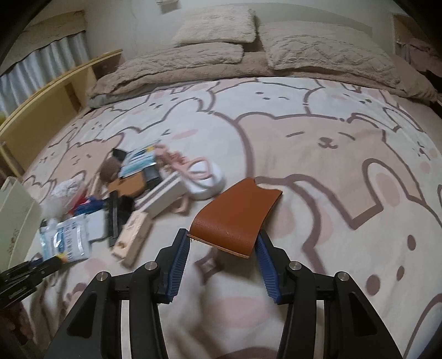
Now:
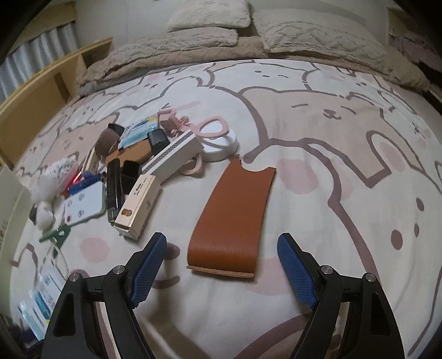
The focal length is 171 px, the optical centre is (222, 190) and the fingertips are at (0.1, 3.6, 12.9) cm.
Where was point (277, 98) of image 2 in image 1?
[272, 126]
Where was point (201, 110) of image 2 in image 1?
[196, 140]
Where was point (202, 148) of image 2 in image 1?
[186, 190]
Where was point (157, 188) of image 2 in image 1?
[148, 223]
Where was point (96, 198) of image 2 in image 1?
[97, 225]
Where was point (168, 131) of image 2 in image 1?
[162, 165]
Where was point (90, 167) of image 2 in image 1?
[95, 191]
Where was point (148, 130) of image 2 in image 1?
[144, 164]
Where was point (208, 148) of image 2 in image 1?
[194, 189]
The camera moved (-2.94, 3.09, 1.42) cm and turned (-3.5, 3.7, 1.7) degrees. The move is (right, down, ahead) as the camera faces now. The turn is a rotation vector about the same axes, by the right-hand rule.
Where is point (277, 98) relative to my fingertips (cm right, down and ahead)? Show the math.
Same point in image 1: (272, 126)
Lens distortion: too large to triangulate
Estimated depth ≈ 25.7 cm
Right of the camera ≈ 9.6 cm
Down from the camera ≈ -16.0 cm
From the fingertips = (right, down, depth) - fingertips = (9.6, -16.0, 25.7) - (0.1, 3.6, 12.9) = (9.5, -19.6, 12.8) cm
Is that point where the fingertips would close? no
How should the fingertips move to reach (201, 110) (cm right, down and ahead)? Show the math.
Same point in image 1: (196, 140)
Lens distortion: too large to triangulate
Estimated depth ≈ 25.6 cm
Right of the camera ≈ -3.4 cm
Down from the camera ≈ -13.1 cm
From the fingertips = (right, down, depth) - fingertips = (-3.4, -13.1, 25.6) - (0.1, 3.6, 12.9) = (-3.5, -16.7, 12.7) cm
Is that point where the fingertips would close? no
